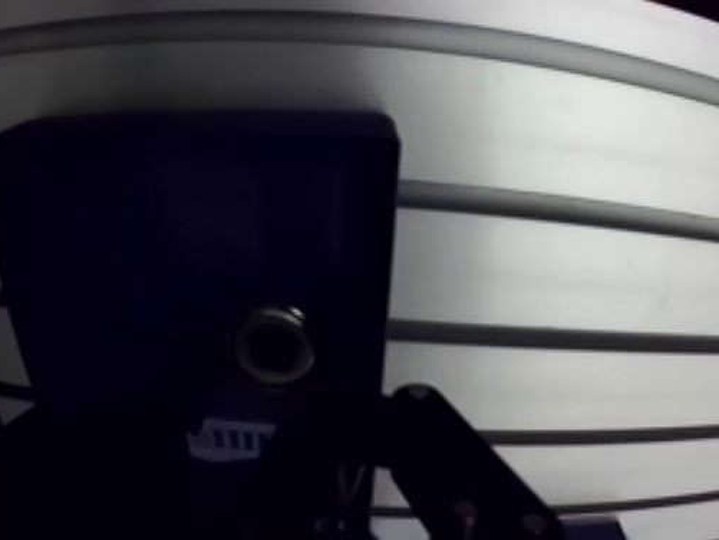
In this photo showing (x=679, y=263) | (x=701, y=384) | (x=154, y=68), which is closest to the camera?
(x=154, y=68)

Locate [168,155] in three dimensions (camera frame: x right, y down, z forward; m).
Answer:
(-0.059, -0.036, 0.162)

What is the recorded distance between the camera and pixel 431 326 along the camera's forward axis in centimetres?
19.8

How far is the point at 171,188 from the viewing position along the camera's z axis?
0.544ft

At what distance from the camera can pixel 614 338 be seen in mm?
200

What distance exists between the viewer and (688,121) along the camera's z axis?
0.158m

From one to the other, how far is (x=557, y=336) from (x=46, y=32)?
21.8cm

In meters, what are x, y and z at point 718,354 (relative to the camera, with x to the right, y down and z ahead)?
(0.154, 0.035, 0.198)

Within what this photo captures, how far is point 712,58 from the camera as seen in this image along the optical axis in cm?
14.8

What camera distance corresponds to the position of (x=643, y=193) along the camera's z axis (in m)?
0.169

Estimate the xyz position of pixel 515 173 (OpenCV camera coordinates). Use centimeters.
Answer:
(4.9, -3.1, 16.8)

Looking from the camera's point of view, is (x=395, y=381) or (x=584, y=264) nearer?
(x=584, y=264)

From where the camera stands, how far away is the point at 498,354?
19.7 cm

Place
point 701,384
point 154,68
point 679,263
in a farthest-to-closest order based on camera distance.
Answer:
point 701,384, point 679,263, point 154,68

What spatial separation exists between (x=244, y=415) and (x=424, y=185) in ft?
0.355

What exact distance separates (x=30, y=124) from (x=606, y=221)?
19.6 cm

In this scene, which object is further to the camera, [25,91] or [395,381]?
[395,381]

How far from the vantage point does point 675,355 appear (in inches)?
7.79

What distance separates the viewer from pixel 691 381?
20.3 centimetres

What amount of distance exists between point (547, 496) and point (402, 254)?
5.65 inches

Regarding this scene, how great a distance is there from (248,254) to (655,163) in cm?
13.9

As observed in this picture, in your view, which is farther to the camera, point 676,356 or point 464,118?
point 676,356

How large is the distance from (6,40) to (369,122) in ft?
0.447
